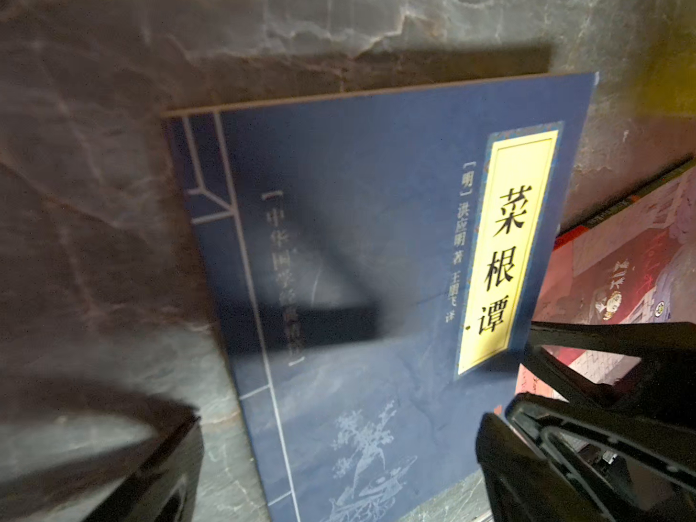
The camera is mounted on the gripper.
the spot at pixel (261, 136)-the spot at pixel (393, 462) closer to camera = spot at pixel (261, 136)
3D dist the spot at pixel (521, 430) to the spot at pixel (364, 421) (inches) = 2.8
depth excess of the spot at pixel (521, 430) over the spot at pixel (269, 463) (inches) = 1.4
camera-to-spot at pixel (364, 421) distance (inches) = 4.9
